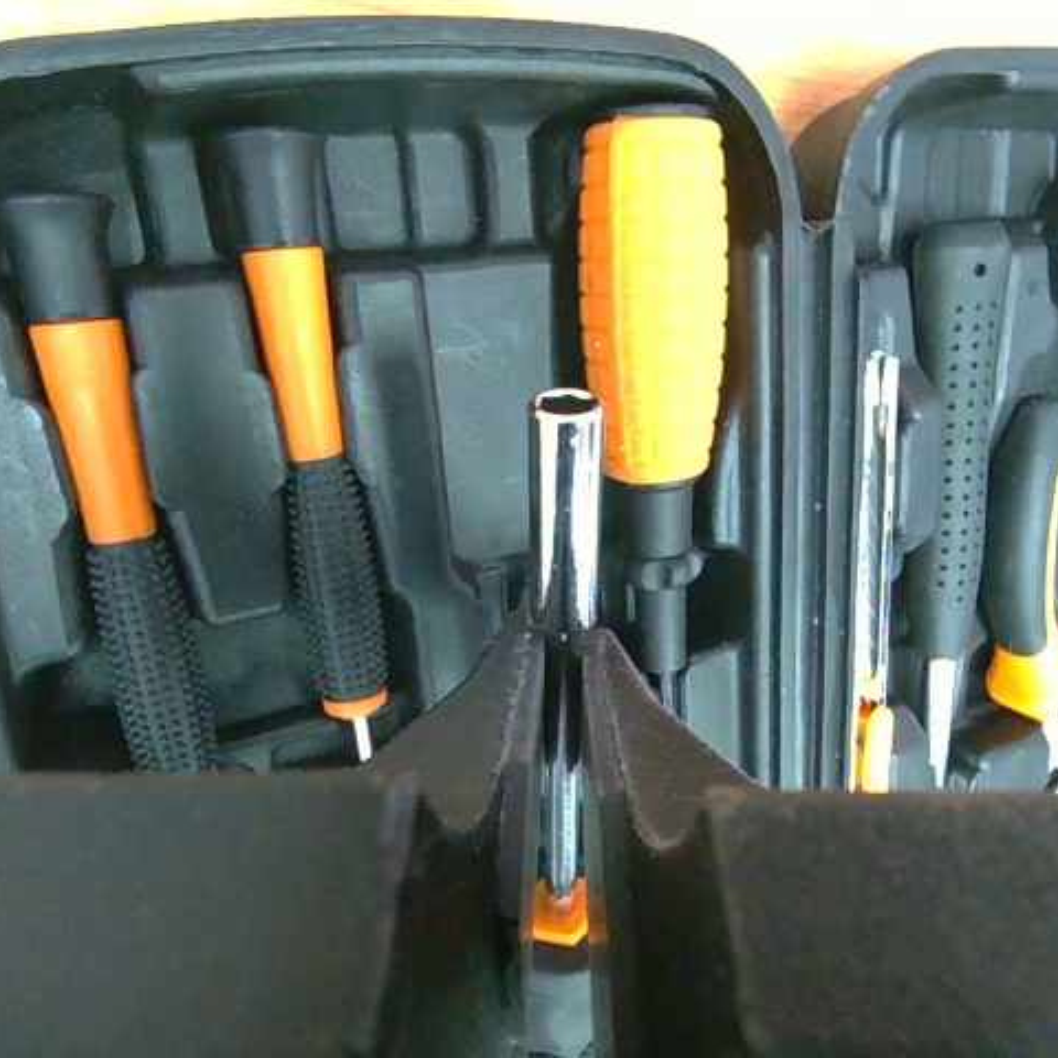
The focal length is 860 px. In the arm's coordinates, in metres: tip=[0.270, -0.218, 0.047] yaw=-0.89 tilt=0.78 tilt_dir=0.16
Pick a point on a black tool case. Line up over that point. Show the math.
Black tool case: at (452, 122)
Where the gripper would land: (532, 622)
Offset right in the image ≈ -0.012 m
Offset up in the image ≈ 0.087 m
Image right, in the arm's axes = (cos(yaw), sin(yaw)) = (cos(-0.89), sin(-0.89)) = (0.629, -0.777)
Image up, in the arm's axes = (-sin(yaw), cos(yaw)) = (0.777, 0.629)
Move = offset right × image right + offset up × image up = -0.012 × (0.629, -0.777) + 0.087 × (0.777, 0.629) = (0.060, 0.064) m
Target = tip + move = (0.270, -0.218) + (0.060, 0.064) = (0.330, -0.154) m
Distance to move = √(0.060² + 0.064²) = 0.088 m
Already lined up (within 0.02 m)? 0.088 ≥ 0.02, so no
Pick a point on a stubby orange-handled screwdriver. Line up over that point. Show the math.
Stubby orange-handled screwdriver: at (272, 164)
Where the gripper would land: (532, 622)
Offset right in the image ≈ -0.043 m
Offset up in the image ≈ 0.075 m
Image right, in the arm's axes = (cos(yaw), sin(yaw)) = (cos(-0.89), sin(-0.89)) = (0.629, -0.777)
Image up, in the arm's axes = (-sin(yaw), cos(yaw)) = (0.777, 0.629)
Move = offset right × image right + offset up × image up = -0.043 × (0.629, -0.777) + 0.075 × (0.777, 0.629) = (0.031, 0.081) m
Target = tip + move = (0.270, -0.218) + (0.031, 0.081) = (0.301, -0.137) m
Distance to move = √(0.031² + 0.081²) = 0.087 m
Already lined up (within 0.02 m)? 0.087 ≥ 0.02, so no
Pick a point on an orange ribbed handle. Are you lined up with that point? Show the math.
Orange ribbed handle: at (653, 241)
Where the gripper would land: (532, 622)
Offset right in the image ≈ 0.016 m
Offset up in the image ≈ 0.068 m
Image right, in the arm's axes = (cos(yaw), sin(yaw)) = (cos(-0.89), sin(-0.89)) = (0.629, -0.777)
Image up, in the arm's axes = (-sin(yaw), cos(yaw)) = (0.777, 0.629)
Move = offset right × image right + offset up × image up = 0.016 × (0.629, -0.777) + 0.068 × (0.777, 0.629) = (0.063, 0.030) m
Target = tip + move = (0.270, -0.218) + (0.063, 0.030) = (0.333, -0.188) m
Distance to move = √(0.063² + 0.030²) = 0.070 m
Lined up (within 0.02 m)? 0.070 ≥ 0.02, so no
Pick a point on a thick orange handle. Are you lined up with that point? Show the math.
Thick orange handle: at (84, 364)
Where the gripper would land: (532, 622)
Offset right in the image ≈ -0.069 m
Offset up in the image ≈ 0.047 m
Image right, in the arm's axes = (cos(yaw), sin(yaw)) = (cos(-0.89), sin(-0.89)) = (0.629, -0.777)
Image up, in the arm's axes = (-sin(yaw), cos(yaw)) = (0.777, 0.629)
Move = offset right × image right + offset up × image up = -0.069 × (0.629, -0.777) + 0.047 × (0.777, 0.629) = (-0.007, 0.083) m
Target = tip + move = (0.270, -0.218) + (-0.007, 0.083) = (0.263, -0.135) m
Distance to move = √((-0.007)² + 0.083²) = 0.083 m
Lined up (within 0.02 m)? 0.083 ≥ 0.02, so no
